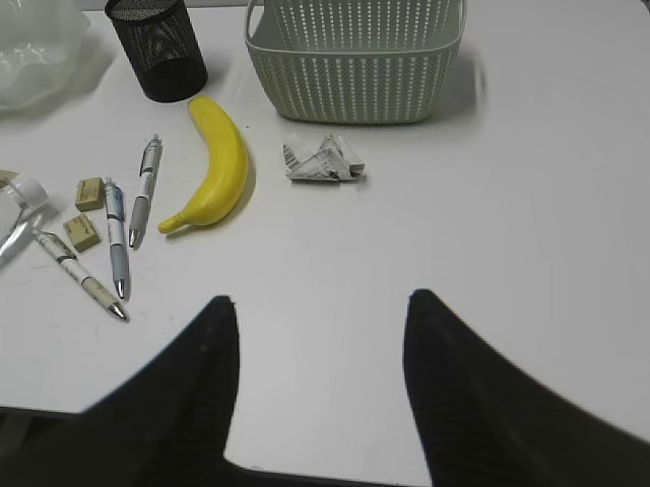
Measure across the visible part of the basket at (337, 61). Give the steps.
True size ≈ 18.6 cm
Opposite edges: (252, 61), (453, 61)
Apparent size = 453 − 252 = 201 px
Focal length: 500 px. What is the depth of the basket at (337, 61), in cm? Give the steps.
Depth = focal length × true size / apparent size = 500 × 18.6 / 201 = 46.3 cm
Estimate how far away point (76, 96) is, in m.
0.591
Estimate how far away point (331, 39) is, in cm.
58.3
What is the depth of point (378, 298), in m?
0.384
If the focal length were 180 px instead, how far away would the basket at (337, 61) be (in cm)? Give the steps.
Depth = focal length × true size / apparent size = 180 × 18.6 / 201 = 16.7 cm
